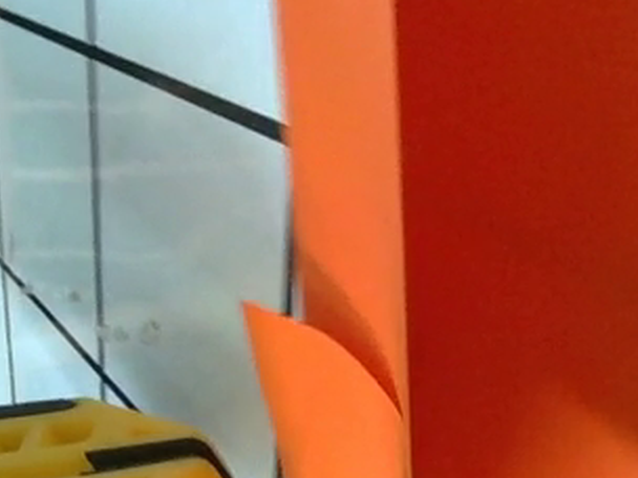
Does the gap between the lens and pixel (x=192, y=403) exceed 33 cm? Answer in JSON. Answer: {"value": false}
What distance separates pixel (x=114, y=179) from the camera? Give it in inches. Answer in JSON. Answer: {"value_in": 9.2}
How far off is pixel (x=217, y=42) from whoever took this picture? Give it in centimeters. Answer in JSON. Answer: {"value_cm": 17.4}
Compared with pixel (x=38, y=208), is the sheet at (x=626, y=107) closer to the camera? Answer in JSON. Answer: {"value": true}
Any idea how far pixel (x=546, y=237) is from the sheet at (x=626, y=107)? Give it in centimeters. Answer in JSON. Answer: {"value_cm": 1.8}
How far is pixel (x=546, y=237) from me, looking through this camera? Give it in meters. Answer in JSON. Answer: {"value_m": 0.099}
